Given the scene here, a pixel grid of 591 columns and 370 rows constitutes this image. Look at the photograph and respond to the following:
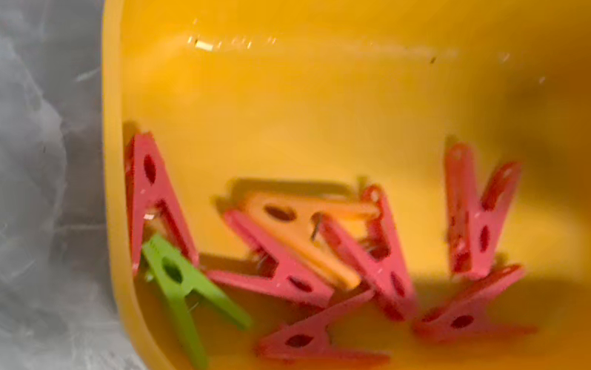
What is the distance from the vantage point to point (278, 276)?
0.709 ft

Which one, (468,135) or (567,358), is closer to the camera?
(567,358)

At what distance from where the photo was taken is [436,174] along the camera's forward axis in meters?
0.276

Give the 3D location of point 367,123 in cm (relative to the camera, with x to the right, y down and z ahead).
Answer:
(2.9, -2.5, 26.5)

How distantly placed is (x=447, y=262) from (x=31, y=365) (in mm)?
195

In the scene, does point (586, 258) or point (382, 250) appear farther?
point (586, 258)

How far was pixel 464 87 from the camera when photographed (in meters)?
0.291

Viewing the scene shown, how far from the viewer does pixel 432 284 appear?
0.260m

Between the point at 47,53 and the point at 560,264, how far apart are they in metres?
0.254

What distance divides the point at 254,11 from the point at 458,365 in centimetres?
16.5

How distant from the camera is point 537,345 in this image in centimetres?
26.6

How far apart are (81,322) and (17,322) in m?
0.026

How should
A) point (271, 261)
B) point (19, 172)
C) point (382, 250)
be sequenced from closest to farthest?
point (19, 172) → point (271, 261) → point (382, 250)

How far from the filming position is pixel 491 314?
0.266 metres

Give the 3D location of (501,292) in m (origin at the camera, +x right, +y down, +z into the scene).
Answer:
(0.088, 0.049, 0.268)

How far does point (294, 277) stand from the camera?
22.4cm

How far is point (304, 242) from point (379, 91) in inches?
3.33

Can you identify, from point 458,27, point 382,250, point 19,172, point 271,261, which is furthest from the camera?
point 458,27

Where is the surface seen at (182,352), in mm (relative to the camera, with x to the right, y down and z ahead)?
(-44, 63, 195)

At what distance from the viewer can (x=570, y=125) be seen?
30.0cm

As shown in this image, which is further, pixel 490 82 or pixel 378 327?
pixel 490 82

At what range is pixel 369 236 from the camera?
0.250m

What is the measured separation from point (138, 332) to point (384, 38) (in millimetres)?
189
